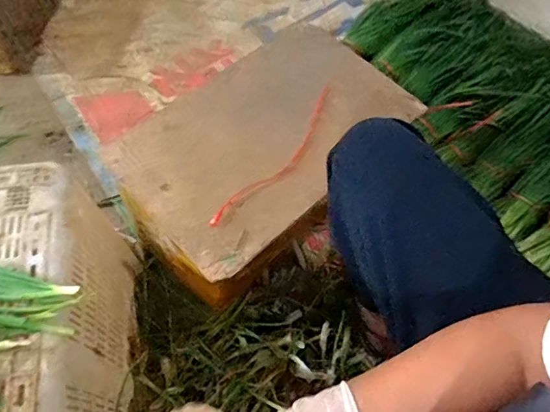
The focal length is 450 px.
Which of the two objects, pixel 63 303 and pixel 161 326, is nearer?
pixel 63 303

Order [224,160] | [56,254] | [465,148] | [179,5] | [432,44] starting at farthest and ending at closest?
[179,5] → [432,44] → [465,148] → [224,160] → [56,254]

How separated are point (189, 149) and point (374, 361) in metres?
0.494

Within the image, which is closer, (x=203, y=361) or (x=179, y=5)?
(x=203, y=361)

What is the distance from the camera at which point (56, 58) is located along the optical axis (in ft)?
3.811

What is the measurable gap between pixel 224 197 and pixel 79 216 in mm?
219

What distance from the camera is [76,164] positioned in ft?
3.452

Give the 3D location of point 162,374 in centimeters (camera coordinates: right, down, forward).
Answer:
(-19.3, 28.9, 76.9)

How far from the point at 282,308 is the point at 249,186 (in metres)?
0.307

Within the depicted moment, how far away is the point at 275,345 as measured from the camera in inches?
30.71

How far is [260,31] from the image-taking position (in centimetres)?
128.0

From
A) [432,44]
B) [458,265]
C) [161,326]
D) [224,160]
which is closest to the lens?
[458,265]

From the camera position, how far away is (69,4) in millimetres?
1273

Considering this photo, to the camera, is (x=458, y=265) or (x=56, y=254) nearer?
(x=458, y=265)

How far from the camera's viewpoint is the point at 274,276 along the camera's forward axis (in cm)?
92.5

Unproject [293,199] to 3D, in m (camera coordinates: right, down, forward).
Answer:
(0.027, -0.009, 0.671)

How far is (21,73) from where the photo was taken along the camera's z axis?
1128mm

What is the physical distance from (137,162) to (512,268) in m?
0.520

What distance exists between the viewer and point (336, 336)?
827mm

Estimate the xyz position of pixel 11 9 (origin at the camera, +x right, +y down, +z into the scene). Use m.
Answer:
(-0.639, -0.477, 1.078)

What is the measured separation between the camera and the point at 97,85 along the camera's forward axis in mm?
1141

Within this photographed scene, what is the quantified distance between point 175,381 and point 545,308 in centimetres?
58.9

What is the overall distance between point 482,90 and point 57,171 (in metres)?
0.882
